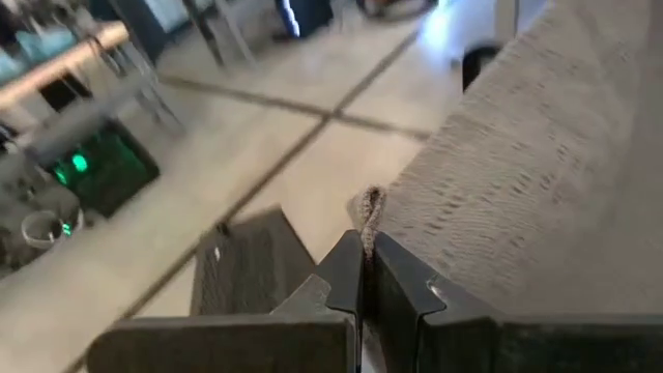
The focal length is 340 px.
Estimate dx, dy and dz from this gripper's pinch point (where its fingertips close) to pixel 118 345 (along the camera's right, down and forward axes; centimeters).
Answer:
(-3.3, -0.2, -7.4)

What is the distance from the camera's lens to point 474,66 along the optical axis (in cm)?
61.2

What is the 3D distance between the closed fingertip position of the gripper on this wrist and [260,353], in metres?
0.076

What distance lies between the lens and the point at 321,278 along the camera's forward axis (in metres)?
0.073

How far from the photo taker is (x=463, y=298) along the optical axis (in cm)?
6.3

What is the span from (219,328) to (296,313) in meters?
0.024

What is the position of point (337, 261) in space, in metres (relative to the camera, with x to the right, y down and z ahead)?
(0.001, 0.017, 0.082)

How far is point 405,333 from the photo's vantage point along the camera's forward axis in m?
0.067

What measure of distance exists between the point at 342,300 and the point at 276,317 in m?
0.029

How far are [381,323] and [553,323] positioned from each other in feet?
0.186

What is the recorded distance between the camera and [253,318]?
0.036 m

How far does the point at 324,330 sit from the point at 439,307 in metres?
0.033

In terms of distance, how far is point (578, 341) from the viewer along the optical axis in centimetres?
3.5

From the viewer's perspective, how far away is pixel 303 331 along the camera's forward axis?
0.115 feet

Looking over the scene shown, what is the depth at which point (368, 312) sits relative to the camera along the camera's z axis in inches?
3.75

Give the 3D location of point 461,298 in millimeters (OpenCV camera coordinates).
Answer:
(24, 21, 63)

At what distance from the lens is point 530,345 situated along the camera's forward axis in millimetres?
35

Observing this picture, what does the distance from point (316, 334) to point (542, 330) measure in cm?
2.4

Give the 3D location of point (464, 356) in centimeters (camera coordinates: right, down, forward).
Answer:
(1.7, 2.2, 4.3)
